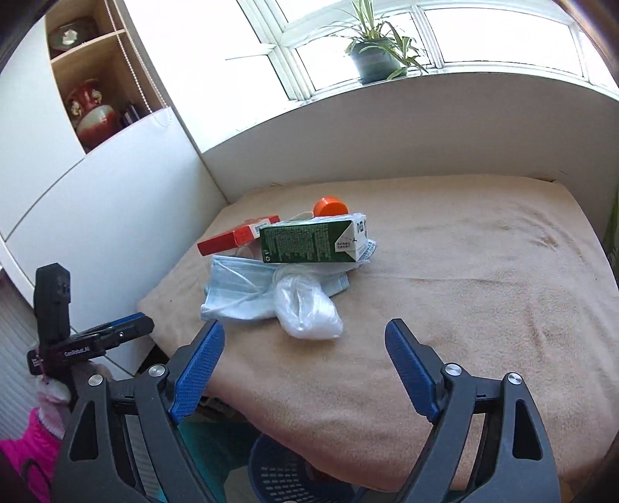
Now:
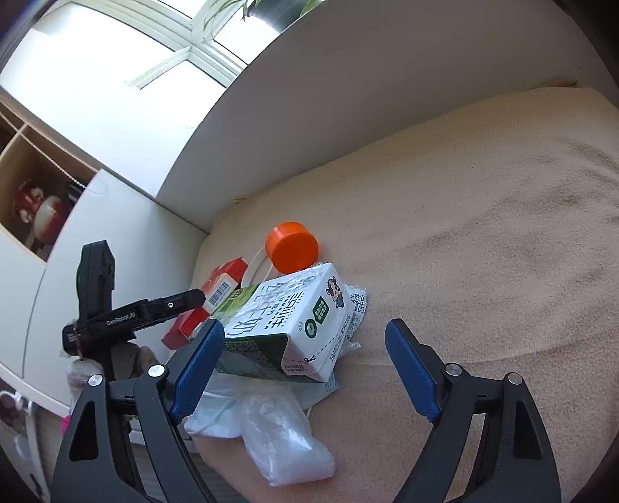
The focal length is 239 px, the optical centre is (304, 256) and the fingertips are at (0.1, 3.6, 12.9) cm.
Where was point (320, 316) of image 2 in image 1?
[352, 237]
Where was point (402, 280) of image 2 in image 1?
[398, 242]
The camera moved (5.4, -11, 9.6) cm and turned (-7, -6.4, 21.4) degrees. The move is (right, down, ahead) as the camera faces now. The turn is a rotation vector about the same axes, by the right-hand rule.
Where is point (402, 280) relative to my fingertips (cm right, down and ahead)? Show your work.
In image 1: (398, 242)
Lens distortion: too large to triangulate
Estimated depth: about 15.2 cm
Right of the camera: about 6.7 cm
Down from the camera: about 1.6 cm
Offset = (right, down, depth) - fingertips = (6.7, 1.6, 15.2) - (0.1, 3.6, 12.9) = (6.6, -2.0, 2.3) cm
Between the fingers? no
